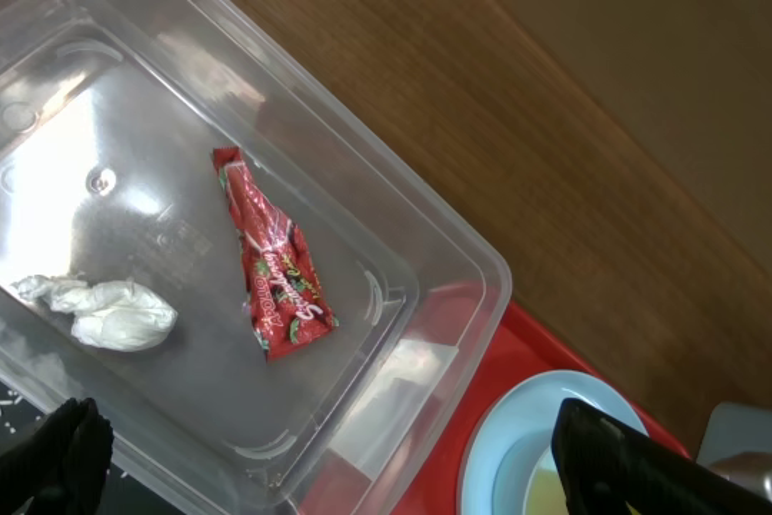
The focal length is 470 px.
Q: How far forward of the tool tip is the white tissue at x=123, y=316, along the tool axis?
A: 136 mm
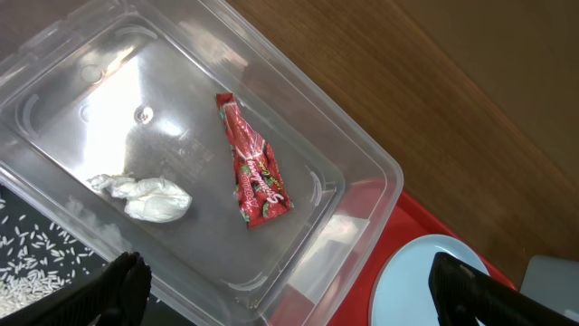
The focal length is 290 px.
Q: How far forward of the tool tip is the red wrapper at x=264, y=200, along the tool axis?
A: 179 mm
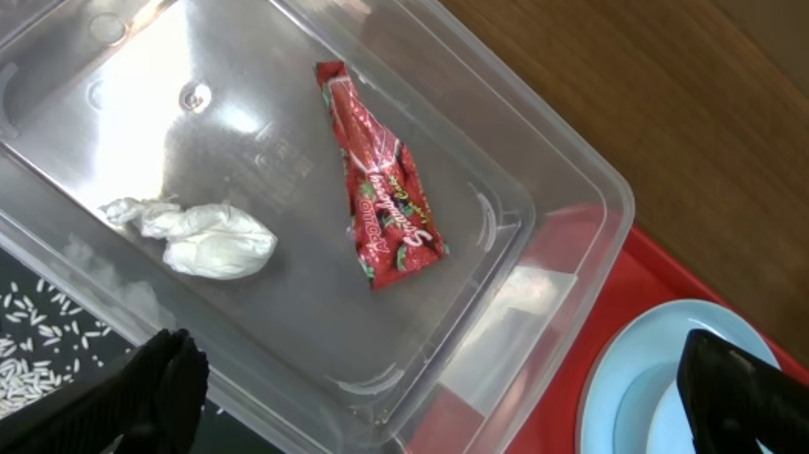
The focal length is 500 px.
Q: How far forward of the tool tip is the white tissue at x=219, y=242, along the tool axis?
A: 137 mm
